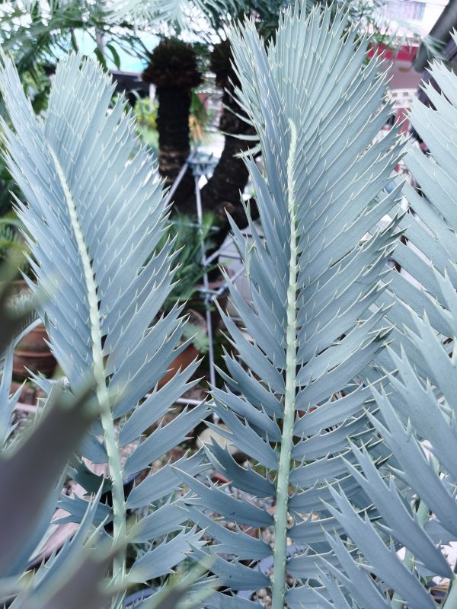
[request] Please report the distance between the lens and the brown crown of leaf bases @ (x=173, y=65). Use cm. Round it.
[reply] 369 centimeters
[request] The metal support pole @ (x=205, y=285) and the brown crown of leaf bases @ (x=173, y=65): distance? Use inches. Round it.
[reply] 37 inches
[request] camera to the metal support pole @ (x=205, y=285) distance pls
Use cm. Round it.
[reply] 370 centimeters
